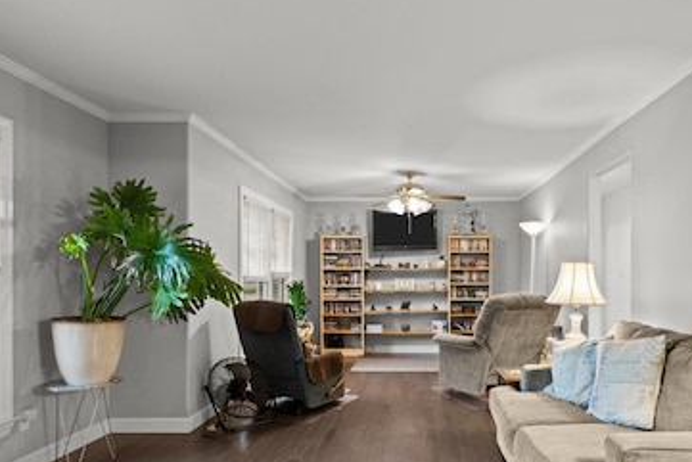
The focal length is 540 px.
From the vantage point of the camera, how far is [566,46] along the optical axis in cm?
306

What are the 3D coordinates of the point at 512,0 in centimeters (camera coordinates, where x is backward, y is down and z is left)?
(-261, -109, -81)

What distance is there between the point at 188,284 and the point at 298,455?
4.64 feet

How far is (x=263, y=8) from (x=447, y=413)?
362 centimetres

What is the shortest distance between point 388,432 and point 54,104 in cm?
341

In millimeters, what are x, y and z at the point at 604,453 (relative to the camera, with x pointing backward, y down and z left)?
(-2060, 939, -1095)

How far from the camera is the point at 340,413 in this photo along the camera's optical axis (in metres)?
4.87

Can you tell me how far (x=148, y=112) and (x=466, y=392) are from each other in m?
3.89

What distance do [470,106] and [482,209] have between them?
452cm

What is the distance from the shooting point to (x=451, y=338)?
214 inches

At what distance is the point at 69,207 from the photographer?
165 inches

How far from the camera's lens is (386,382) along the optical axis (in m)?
6.28

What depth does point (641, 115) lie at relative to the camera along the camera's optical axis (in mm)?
3865

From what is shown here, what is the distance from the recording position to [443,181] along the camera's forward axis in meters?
7.08

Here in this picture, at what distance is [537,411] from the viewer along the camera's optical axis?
9.45ft

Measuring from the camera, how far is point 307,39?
3150mm

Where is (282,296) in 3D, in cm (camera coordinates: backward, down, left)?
(-746, 92, 83)

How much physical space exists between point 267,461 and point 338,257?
524cm

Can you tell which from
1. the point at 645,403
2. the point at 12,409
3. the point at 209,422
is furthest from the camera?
the point at 209,422

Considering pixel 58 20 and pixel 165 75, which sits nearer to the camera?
pixel 58 20

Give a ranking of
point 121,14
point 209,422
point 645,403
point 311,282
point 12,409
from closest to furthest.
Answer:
point 645,403 < point 121,14 < point 12,409 < point 209,422 < point 311,282

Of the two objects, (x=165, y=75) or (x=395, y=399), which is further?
(x=395, y=399)
